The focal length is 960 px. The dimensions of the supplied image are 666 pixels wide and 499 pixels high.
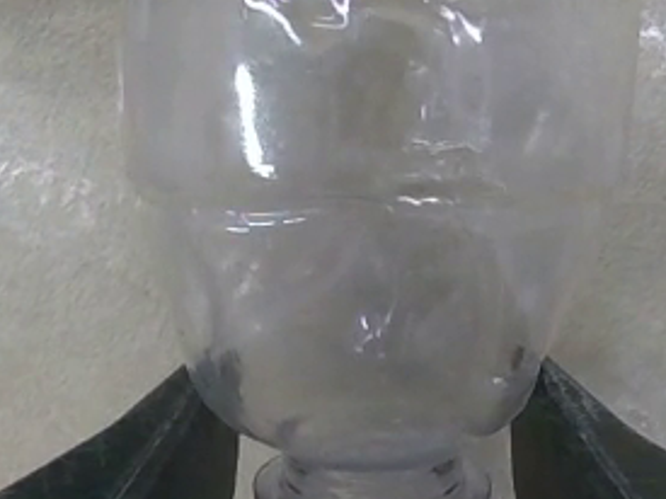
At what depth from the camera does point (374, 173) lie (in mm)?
110

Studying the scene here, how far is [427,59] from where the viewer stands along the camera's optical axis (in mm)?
107

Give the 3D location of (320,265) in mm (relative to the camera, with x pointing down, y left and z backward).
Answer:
(2, 1, -114)

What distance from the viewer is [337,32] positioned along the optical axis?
0.108m

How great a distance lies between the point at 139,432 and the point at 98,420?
0.082 metres

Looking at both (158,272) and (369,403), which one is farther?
(158,272)

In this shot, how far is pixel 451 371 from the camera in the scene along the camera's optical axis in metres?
0.120

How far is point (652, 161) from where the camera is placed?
0.528ft

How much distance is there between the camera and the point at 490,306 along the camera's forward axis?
11.8 cm

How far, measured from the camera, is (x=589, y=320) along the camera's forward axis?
0.169 metres

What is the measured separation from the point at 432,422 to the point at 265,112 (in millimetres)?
45

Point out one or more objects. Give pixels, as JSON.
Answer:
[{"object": "clear bottle", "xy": [379, 100]}]

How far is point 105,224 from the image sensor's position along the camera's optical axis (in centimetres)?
17.6

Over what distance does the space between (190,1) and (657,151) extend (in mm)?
87

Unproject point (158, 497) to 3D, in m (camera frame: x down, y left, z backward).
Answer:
(0.025, 0.017, -0.095)

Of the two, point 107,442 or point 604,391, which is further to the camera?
point 604,391

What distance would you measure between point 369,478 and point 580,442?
3.3cm
